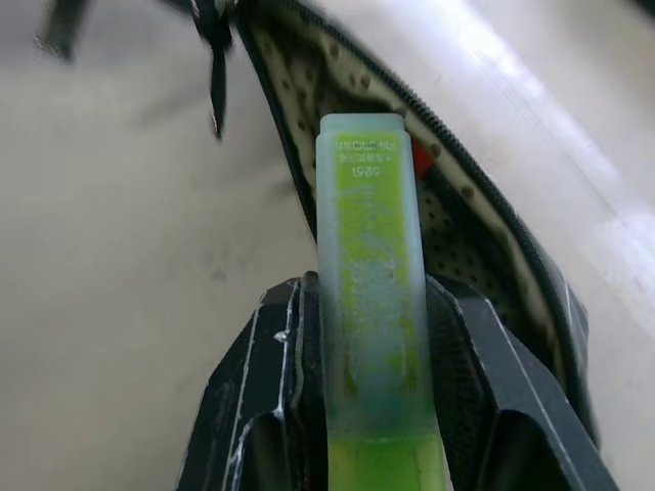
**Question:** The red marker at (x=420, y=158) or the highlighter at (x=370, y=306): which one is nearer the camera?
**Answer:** The highlighter is nearer the lens.

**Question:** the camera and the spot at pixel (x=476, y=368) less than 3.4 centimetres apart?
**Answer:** nope

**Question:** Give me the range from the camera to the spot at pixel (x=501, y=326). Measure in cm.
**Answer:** The spot at pixel (x=501, y=326) sits about 7.0 centimetres away.

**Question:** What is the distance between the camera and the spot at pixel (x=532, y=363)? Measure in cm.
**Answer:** It's 6.3 centimetres away.

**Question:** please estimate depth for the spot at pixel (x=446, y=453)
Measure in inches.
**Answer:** That's 3.0 inches.

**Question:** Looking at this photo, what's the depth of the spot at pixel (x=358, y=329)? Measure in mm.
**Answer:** It's roughly 86 millimetres from the lens.

